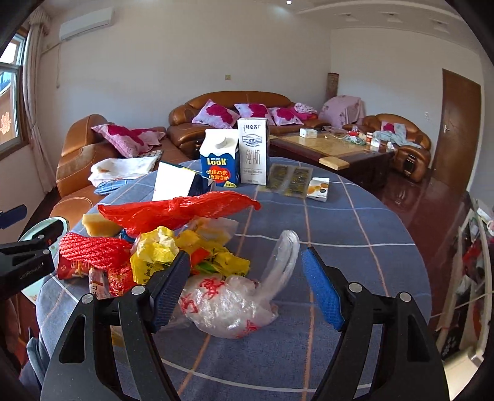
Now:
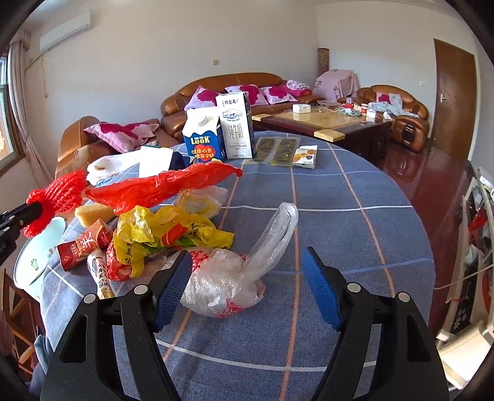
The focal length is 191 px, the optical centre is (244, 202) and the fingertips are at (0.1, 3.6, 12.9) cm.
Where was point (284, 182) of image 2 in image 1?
[298, 214]
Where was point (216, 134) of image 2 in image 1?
[234, 157]
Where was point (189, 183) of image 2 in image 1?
[202, 211]
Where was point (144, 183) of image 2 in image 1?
[157, 206]
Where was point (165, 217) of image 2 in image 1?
[188, 240]
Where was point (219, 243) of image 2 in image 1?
[238, 269]
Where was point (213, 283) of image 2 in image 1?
[233, 307]
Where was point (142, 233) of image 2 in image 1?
[168, 252]
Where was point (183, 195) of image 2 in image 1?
[198, 224]
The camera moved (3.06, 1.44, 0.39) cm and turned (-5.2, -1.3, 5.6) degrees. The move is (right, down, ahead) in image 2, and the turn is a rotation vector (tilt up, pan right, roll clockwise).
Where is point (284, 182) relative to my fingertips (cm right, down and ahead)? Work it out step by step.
Same point in image 1: (298, 214)
Lens distortion: small
Without the rotation = (298, 214) rotated by (5.2, 1.3, -5.6) degrees = (303, 191)
Parallax in x = 303 - 284 = 19 px
Pixels from centre = 303 - 244 = 59 px
Depth = (focal length * move right - pixels from centre * move ahead) / parallax = (191 * 3.06 - 59 * 0.39) / 19 = (584.46 - 23.01) / 19 = 561.45 / 19 = 29.6 cm
Right of the camera = (x - centre x) * depth / focal length = (284 - 244) * 29.6 / 191 = 6.2 cm
Down from the camera = (y - centre y) * depth / focal length = (182 - 202) * 29.6 / 191 = -3.1 cm
Offset = (right, down, depth) - fingertips = (6.2, -3.1, 29.6) - (0.1, 3.6, 12.9) = (6.1, -6.7, 16.7) cm
Between the fingers? no
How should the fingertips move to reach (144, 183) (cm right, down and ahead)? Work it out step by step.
Same point in image 1: (157, 206)
Lens distortion: too large to triangulate
Depth ≈ 16.7 cm
Right of the camera ≈ -9.7 cm
Down from the camera ≈ -1.8 cm
Offset = (right, down, depth) - fingertips = (-9.7, -1.8, 16.7) - (0.1, 3.6, 12.9) = (-9.8, -5.4, 3.8) cm
Between the fingers? no
